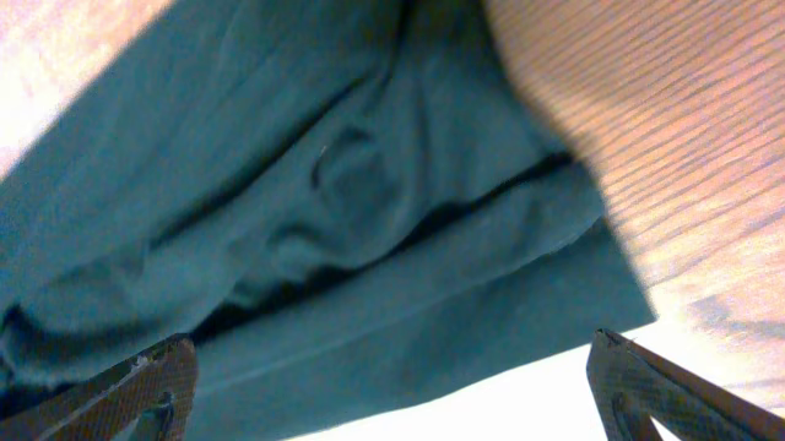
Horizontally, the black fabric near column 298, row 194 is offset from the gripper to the left.
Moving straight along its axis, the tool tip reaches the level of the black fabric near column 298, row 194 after 13.6 cm.
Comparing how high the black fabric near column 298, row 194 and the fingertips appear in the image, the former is higher.
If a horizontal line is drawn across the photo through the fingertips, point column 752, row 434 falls below it.
